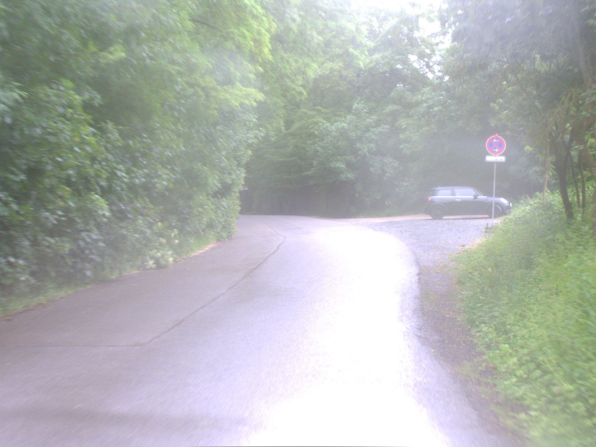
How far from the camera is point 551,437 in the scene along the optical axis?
10.1 metres

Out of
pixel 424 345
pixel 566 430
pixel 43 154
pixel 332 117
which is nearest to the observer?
pixel 566 430

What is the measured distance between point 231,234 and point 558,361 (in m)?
32.0

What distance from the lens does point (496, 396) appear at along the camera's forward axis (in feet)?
37.8

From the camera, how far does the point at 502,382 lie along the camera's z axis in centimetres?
1332

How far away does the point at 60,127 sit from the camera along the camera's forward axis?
15630mm

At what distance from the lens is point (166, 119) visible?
79.6ft

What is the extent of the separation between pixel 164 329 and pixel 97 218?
4.84 metres

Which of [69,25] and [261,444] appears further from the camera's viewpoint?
[69,25]

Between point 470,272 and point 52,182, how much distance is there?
11303 mm

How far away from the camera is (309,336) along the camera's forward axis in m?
14.8

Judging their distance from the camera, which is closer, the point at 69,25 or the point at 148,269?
the point at 69,25

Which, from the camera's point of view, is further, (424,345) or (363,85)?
(363,85)

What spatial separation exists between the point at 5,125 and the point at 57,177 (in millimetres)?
3484

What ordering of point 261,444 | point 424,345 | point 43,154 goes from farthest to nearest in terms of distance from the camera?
point 43,154
point 424,345
point 261,444

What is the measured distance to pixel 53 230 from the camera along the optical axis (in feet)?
64.5

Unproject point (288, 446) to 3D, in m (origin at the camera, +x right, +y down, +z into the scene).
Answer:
(-0.06, 1.45, 8.35)

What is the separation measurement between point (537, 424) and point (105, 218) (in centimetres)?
1076

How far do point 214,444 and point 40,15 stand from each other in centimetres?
813

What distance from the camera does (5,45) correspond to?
1468 cm

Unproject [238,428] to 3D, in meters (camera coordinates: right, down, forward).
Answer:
(-0.42, 1.43, 8.96)

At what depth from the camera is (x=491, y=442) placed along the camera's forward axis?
9.04 metres

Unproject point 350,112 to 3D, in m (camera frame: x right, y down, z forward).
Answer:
(2.96, -6.23, 72.22)
